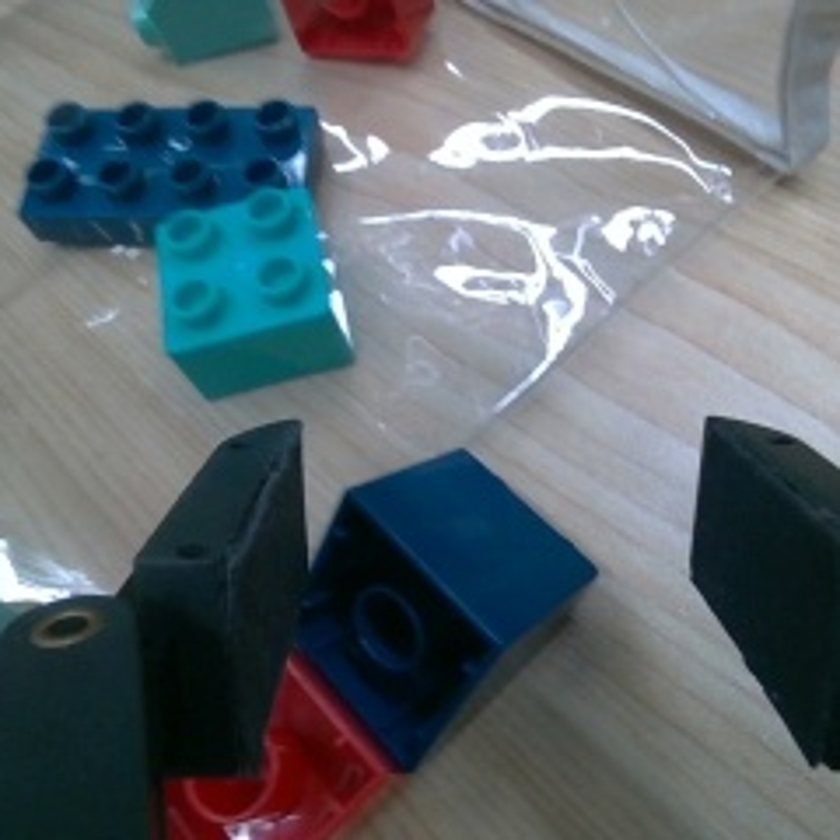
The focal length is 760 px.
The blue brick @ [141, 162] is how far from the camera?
Around 17 cm
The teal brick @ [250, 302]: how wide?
Around 3 cm
